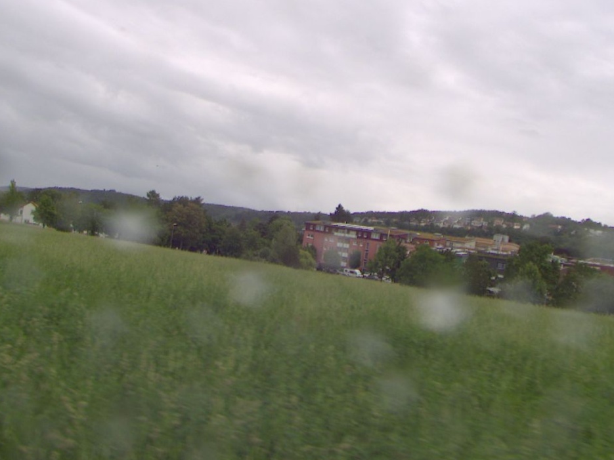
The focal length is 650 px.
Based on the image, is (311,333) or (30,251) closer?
(311,333)

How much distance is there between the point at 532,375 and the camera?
691cm

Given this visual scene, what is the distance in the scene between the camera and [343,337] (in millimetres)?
7912

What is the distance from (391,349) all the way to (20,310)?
12.8 ft

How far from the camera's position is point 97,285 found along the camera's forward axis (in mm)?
10575

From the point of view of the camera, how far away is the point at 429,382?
21.5ft

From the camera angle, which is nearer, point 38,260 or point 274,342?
point 274,342

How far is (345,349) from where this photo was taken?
293 inches

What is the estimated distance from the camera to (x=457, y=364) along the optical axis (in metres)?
7.60

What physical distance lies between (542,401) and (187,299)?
16.1 ft

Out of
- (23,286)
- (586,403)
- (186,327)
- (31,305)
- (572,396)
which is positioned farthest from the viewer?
(23,286)

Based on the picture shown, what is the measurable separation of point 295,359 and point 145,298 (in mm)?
3675

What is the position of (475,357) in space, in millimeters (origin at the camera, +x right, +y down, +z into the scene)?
(2035, 1486, 7901)

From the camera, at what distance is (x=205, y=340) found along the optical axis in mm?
6424

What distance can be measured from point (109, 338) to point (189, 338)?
109cm

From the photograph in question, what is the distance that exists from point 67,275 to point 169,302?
2.95 m

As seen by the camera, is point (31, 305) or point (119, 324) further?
point (31, 305)

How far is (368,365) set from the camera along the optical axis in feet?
23.4

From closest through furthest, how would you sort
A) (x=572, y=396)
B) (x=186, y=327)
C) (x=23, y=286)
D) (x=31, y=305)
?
(x=572, y=396), (x=186, y=327), (x=31, y=305), (x=23, y=286)

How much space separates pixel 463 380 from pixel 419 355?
35.0 inches

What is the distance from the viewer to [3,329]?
5.55 meters

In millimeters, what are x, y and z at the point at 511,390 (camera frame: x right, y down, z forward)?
(1952, 1490, 6279)

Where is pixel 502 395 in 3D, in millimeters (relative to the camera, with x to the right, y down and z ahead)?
(1804, 1481, 6067)
